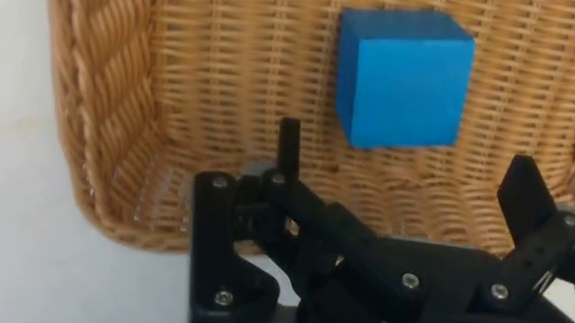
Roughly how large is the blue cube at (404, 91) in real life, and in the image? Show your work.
True span ≈ 6.5 cm
Edges: (404, 145), (406, 10)
Span in pixels = √((406 - 404)² + (145 - 10)²) = 135 px
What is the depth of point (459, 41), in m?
0.260
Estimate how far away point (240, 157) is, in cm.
33.3
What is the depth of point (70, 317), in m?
0.401
